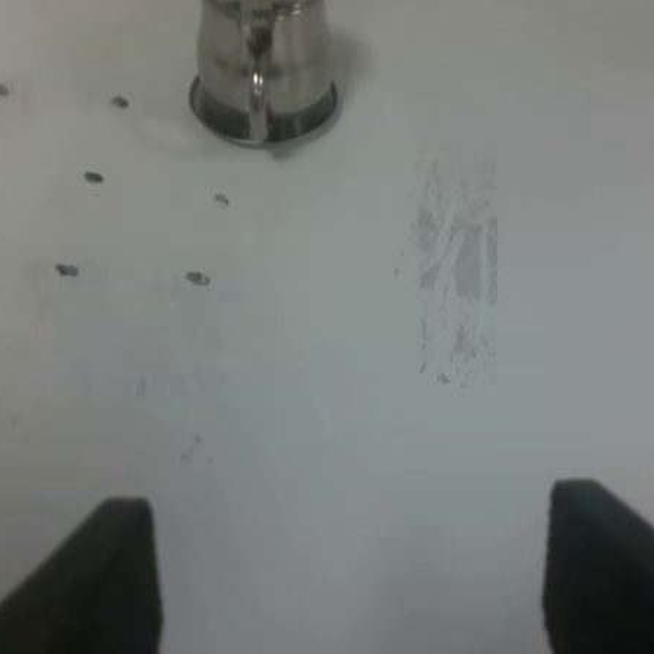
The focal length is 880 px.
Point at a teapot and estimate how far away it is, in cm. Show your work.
Position in the image: (262, 46)
Edge pixels: (196, 49), (329, 49)
Span in pixels = 329 − 196 = 133 px
Physical span ≈ 8.0 cm
Distance from the camera = focal length × physical span / span in pixels = 880 × 8.0 / 133 = 52.9 cm
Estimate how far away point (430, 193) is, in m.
0.514
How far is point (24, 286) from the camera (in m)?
0.463
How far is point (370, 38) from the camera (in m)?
0.617
